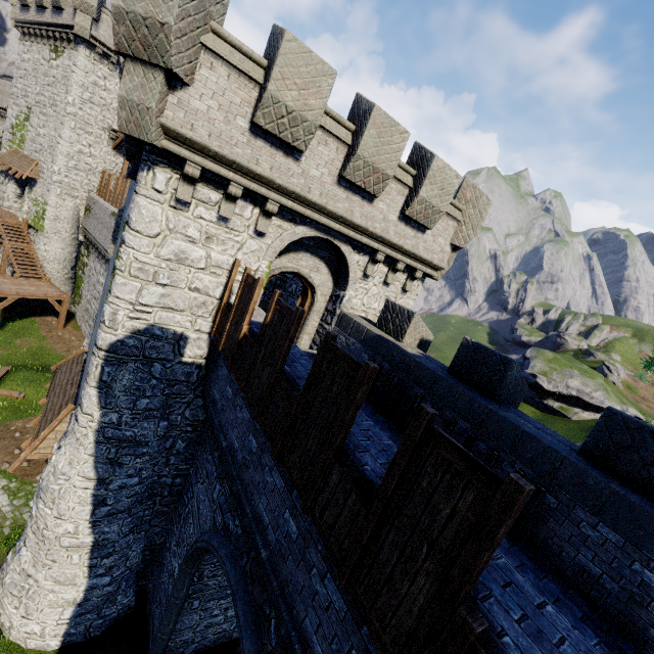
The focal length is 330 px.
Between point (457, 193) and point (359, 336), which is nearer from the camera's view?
point (359, 336)

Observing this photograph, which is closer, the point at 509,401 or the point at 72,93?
the point at 509,401

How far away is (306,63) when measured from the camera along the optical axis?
22.9 feet

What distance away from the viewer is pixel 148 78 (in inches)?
247

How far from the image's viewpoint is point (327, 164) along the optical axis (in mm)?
8570

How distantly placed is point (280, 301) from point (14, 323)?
90.2 feet

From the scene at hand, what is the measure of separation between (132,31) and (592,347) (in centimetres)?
7718

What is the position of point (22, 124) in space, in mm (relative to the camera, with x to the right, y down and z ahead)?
(-24608, -16419, 26469)

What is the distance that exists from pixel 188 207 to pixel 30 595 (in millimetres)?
11541

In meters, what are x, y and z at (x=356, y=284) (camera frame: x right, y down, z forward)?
(0.99, -1.44, 11.12)

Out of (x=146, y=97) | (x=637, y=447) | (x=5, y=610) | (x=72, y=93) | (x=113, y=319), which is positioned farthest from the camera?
(x=72, y=93)

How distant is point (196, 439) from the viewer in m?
10.4

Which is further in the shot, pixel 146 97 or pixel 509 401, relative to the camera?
pixel 509 401

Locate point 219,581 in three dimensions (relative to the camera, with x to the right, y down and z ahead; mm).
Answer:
(-3232, 7645, 9805)

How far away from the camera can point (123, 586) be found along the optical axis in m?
10.4

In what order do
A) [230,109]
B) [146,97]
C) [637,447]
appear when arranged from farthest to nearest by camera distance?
[230,109], [146,97], [637,447]

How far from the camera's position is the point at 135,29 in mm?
5961

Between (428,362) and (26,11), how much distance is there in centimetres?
3944

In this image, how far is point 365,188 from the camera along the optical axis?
906 centimetres

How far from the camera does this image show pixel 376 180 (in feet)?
29.5

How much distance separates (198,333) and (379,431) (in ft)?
20.1

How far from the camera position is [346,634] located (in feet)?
12.2

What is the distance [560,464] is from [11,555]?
14502 millimetres
